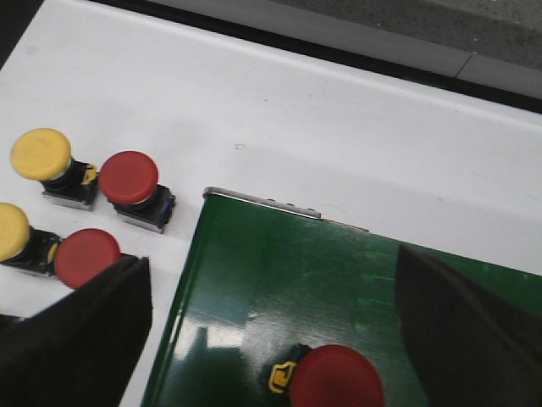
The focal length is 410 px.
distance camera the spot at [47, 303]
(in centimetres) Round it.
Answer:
31 centimeters
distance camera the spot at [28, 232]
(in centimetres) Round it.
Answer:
26 centimeters
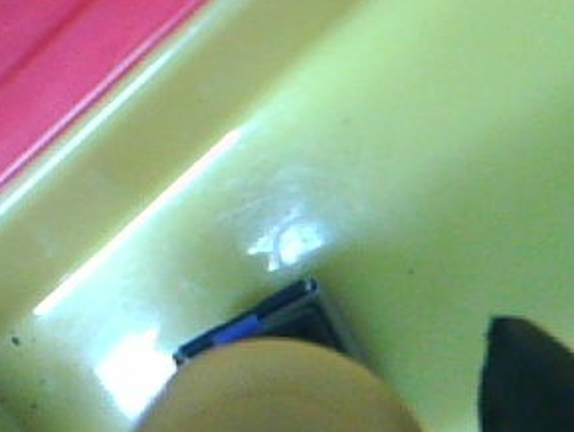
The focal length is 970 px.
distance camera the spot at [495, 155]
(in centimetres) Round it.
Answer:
19 centimeters
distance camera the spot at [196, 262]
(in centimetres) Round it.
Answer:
19 centimeters
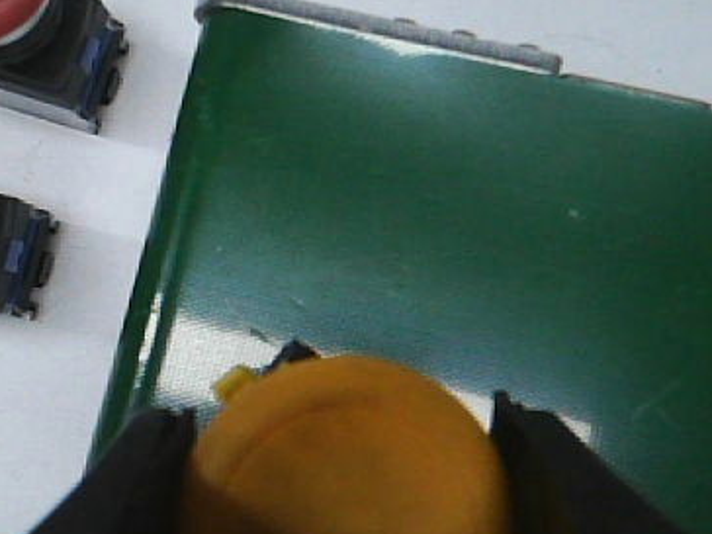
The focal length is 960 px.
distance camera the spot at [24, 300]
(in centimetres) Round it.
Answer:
25 centimeters
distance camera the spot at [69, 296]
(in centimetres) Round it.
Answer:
27 centimeters
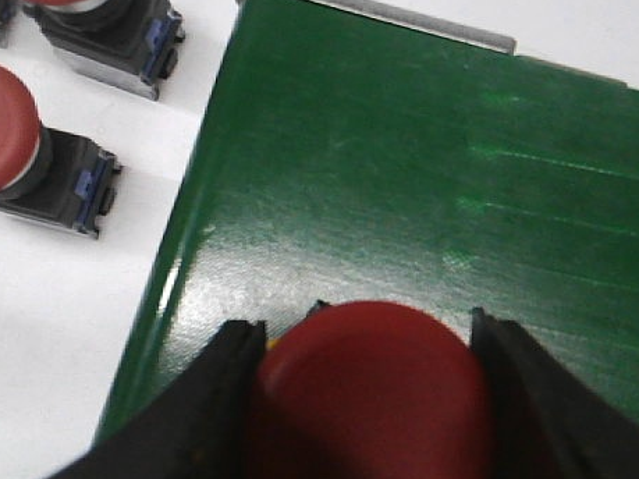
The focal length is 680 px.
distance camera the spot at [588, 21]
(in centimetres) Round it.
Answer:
26 centimeters
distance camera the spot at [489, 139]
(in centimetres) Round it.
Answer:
18 centimeters
